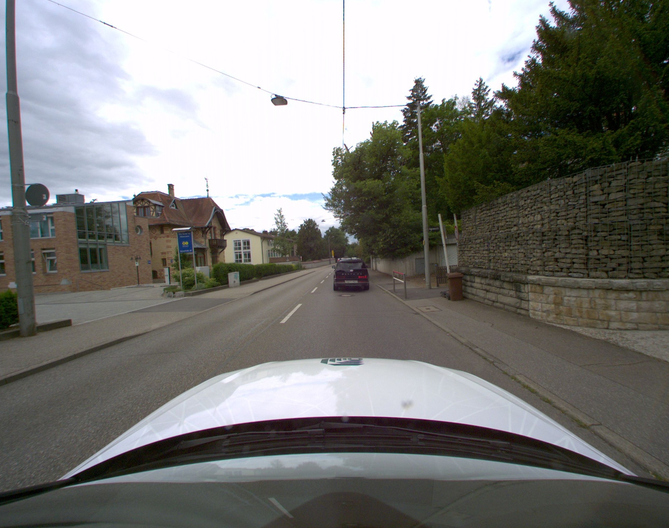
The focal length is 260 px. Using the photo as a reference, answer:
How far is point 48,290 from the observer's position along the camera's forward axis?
18.1 meters

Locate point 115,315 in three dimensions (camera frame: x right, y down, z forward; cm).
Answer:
(-825, 190, 985)

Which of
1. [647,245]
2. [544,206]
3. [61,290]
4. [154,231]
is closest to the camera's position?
[647,245]

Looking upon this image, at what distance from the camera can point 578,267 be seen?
4.84 metres

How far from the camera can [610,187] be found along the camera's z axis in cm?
454

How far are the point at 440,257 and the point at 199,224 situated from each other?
92.1 feet

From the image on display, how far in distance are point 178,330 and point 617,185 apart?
10047 millimetres

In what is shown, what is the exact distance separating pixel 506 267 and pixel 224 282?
17619mm

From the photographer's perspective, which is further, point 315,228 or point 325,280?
point 315,228

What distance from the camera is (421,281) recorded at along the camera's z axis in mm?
15941

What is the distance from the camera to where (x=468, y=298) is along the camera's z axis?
333 inches

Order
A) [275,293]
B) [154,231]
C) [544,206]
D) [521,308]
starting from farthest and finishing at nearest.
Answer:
[154,231]
[275,293]
[521,308]
[544,206]

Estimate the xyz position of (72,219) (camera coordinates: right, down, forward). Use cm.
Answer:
(-1845, -311, 1837)

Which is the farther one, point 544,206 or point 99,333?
point 99,333

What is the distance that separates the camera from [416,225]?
20.8 metres

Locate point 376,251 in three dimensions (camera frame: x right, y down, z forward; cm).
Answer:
(307, -92, 1866)

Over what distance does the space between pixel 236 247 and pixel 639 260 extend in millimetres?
64638

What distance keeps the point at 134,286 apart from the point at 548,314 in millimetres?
24937

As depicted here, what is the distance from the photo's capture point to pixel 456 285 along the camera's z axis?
840 cm

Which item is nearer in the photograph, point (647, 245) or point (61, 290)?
point (647, 245)

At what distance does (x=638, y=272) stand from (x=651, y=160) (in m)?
2.01

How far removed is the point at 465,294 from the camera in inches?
338

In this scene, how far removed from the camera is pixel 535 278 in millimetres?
5383
